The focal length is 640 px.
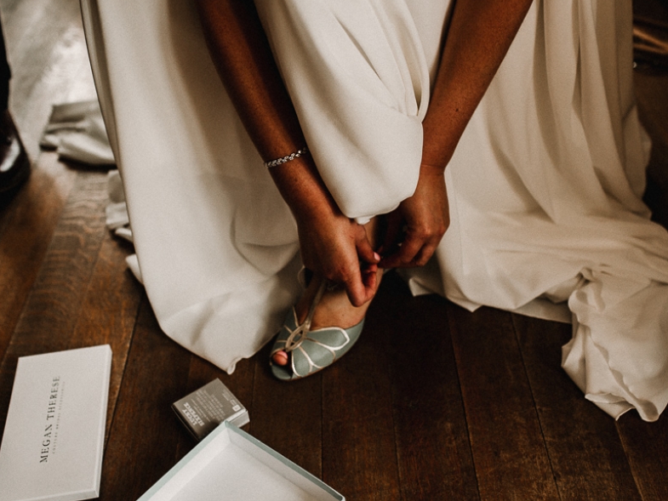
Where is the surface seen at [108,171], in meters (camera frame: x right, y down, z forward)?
(-0.57, -0.20, 1.60)

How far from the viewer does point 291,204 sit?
0.98 metres

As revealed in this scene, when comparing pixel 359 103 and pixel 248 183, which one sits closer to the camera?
pixel 359 103

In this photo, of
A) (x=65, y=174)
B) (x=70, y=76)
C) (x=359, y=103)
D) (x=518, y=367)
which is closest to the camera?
(x=359, y=103)

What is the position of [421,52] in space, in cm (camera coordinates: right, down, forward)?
(13, -28, 92)

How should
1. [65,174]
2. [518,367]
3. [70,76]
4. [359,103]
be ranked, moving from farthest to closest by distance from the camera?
[70,76]
[65,174]
[518,367]
[359,103]

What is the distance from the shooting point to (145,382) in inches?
42.9

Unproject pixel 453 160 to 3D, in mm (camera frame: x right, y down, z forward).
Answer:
(215, -161, 1139)

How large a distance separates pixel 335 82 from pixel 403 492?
58 centimetres

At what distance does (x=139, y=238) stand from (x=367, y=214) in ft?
1.33

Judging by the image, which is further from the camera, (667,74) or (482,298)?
(667,74)

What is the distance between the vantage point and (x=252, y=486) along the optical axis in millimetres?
891

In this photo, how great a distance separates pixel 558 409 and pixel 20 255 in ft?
3.66

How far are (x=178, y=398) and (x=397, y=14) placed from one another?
2.29 ft

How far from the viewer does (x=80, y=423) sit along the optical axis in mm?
998

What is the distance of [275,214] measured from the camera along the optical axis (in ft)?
3.78

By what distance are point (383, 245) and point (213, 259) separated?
0.32 meters

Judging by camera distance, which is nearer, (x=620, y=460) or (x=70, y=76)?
(x=620, y=460)

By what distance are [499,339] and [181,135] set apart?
0.65m

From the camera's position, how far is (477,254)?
3.79 ft

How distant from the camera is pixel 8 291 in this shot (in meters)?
1.28

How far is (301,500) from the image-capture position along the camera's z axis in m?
0.86

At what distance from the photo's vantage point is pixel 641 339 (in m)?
1.06
